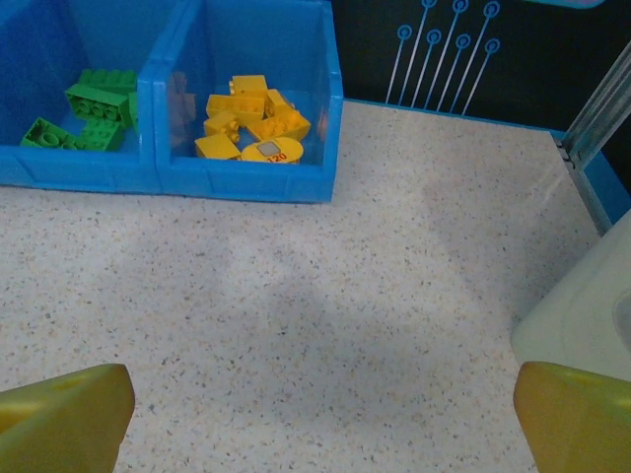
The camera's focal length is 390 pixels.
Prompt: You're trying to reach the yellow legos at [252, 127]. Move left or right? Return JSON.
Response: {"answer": "left"}

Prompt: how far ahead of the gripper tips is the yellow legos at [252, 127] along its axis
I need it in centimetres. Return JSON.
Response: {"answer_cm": 35.4}

